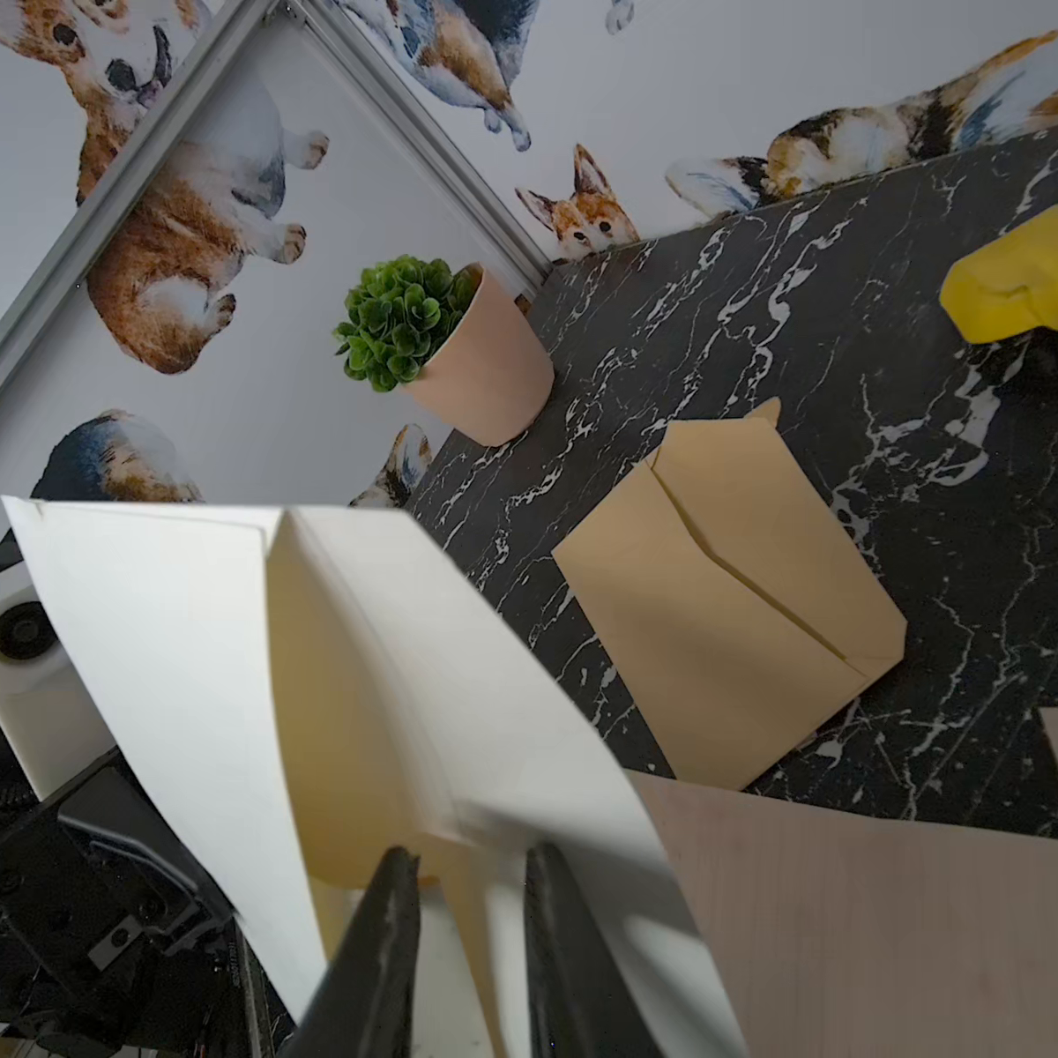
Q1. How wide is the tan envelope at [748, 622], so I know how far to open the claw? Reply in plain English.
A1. 14cm, roughly.

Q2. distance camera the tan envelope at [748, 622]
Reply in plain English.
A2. Roughly 31cm.

